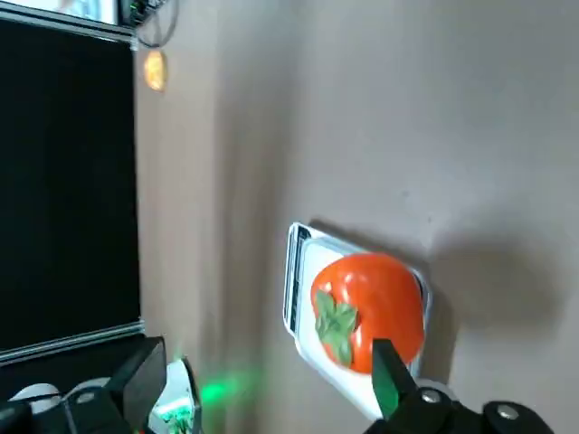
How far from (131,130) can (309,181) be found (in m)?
1.073

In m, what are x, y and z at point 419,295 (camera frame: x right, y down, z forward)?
(0.089, 0.053, 0.241)

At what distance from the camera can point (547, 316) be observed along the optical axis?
0.733ft

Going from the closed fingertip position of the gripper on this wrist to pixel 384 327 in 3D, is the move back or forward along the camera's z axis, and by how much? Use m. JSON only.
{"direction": "forward", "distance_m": 0.066}

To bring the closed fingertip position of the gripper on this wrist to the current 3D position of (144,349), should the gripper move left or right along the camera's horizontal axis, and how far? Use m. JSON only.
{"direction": "left", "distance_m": 0.044}

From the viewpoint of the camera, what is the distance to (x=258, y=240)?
0.548 metres

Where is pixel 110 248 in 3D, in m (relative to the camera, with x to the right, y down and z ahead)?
(-0.686, 0.113, 1.330)

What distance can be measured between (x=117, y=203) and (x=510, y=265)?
133.3cm

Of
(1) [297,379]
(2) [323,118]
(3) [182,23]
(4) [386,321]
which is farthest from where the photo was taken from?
(3) [182,23]

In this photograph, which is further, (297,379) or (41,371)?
(41,371)

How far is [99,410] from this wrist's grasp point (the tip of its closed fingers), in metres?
0.078

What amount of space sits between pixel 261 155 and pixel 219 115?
17.9 centimetres

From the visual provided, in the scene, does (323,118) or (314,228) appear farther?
(314,228)

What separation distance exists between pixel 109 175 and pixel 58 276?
40.2 centimetres

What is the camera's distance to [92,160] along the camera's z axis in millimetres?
1218

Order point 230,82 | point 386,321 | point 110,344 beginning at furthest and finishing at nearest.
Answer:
point 110,344
point 230,82
point 386,321

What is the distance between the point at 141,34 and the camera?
1120mm

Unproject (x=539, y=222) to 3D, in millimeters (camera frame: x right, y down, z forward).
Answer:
(160, 3, 223)

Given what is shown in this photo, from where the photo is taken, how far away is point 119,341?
1.430m

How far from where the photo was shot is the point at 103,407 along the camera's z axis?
0.091 meters

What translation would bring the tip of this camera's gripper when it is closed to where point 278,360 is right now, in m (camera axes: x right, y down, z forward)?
(-0.010, 0.157, 0.366)

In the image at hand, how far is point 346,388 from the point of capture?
33.6cm

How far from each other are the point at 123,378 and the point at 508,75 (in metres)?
0.275

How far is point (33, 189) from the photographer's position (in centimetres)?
113.6

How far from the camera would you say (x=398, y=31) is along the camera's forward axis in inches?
11.92

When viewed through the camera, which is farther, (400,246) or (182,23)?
(182,23)

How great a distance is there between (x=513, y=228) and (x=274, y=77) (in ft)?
1.172
